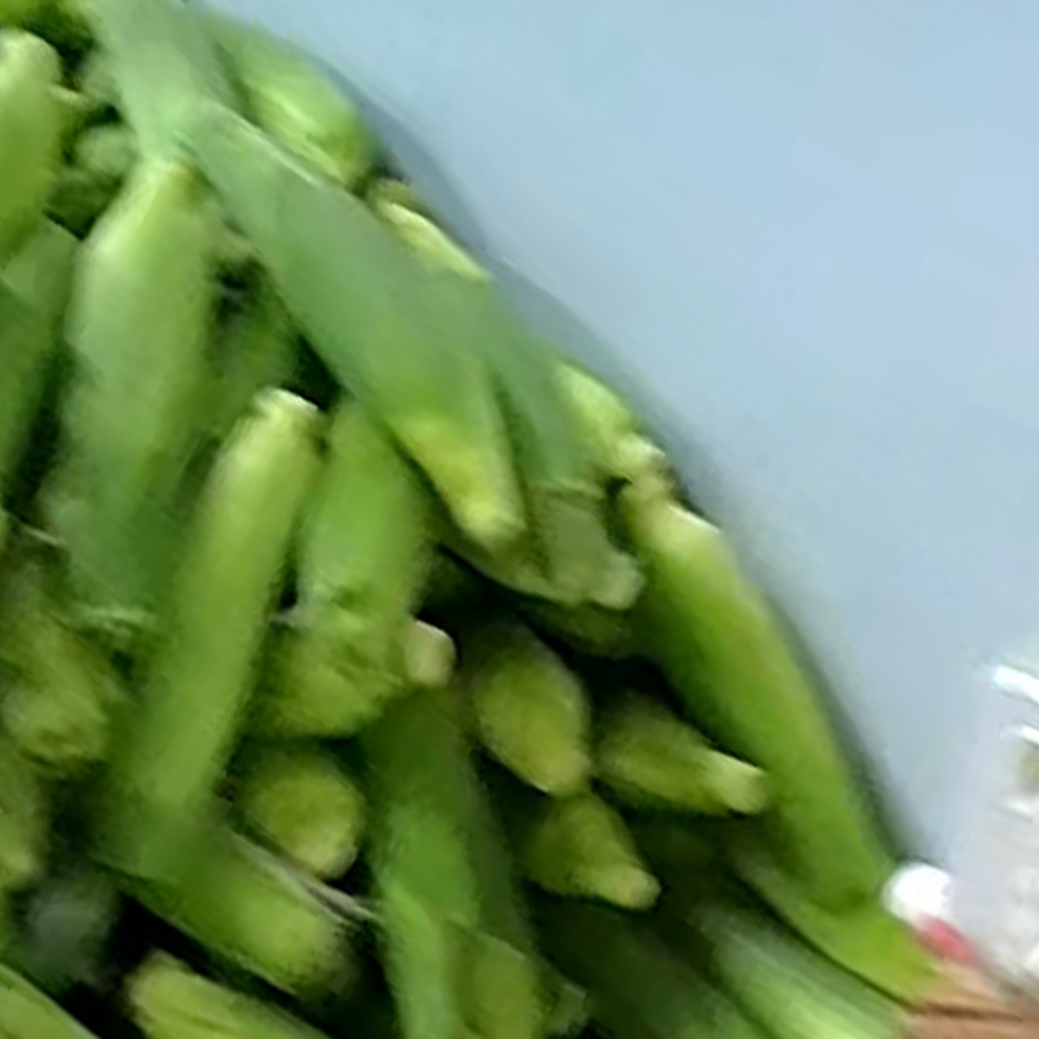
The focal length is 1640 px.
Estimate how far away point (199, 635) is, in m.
0.664
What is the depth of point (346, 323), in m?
0.713
